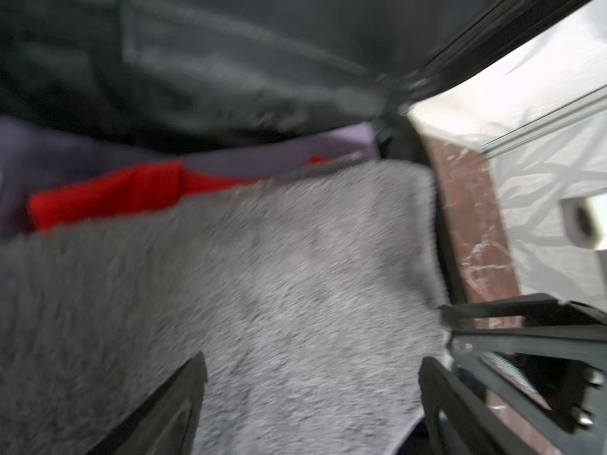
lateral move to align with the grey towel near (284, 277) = left 17 millimeters
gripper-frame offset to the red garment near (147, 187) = left 101 millimeters, up 37 millimeters, forward 93 millimeters
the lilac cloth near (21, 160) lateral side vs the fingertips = left
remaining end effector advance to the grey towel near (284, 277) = 78 millimeters
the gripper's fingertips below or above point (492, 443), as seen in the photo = above
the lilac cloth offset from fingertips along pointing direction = 67 millimeters
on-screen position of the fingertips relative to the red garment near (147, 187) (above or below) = below
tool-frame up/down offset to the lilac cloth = up 59 millimeters
